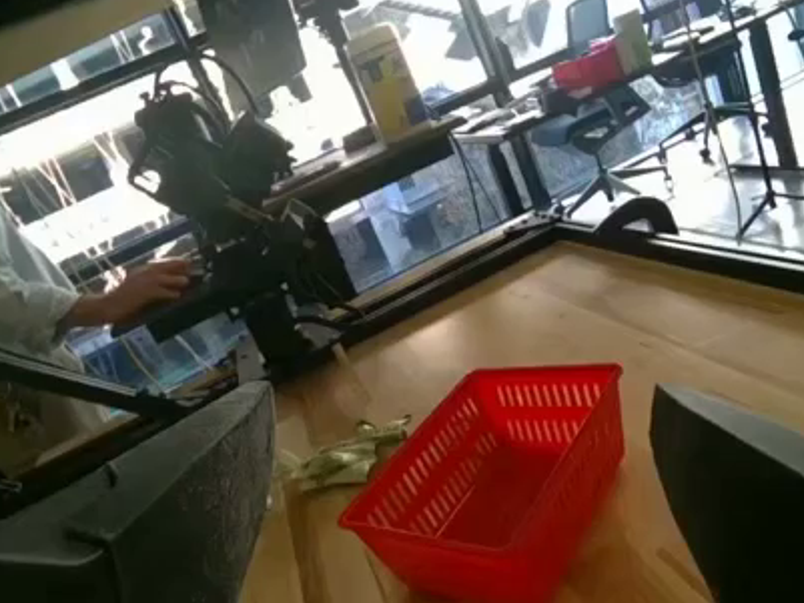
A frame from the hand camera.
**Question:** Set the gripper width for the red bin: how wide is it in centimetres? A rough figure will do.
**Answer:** 17 cm

